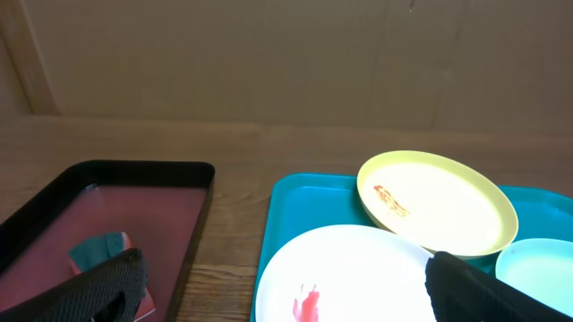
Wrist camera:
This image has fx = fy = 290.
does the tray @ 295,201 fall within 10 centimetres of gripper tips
no
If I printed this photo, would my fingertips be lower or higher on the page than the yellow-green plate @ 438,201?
Lower.
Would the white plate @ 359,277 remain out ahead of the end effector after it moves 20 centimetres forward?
no
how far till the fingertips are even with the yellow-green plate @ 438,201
Approximately 0.253 metres.
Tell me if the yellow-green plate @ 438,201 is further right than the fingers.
yes
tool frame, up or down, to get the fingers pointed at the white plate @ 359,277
Down.
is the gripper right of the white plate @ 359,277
no
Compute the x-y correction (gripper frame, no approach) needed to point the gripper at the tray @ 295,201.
Right: 0.011 metres and down: 0.147 metres.
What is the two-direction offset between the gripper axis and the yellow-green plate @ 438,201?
Right: 0.201 metres and down: 0.145 metres.
